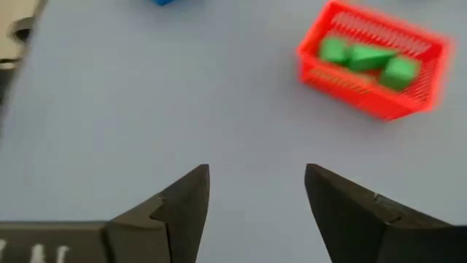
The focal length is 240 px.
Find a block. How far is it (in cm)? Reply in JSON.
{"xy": [401, 72], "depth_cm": 28.4}
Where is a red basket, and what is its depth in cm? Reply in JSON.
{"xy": [360, 25], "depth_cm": 30.2}
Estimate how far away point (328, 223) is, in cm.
8.4
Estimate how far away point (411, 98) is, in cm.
27.0
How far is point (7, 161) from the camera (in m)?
0.274
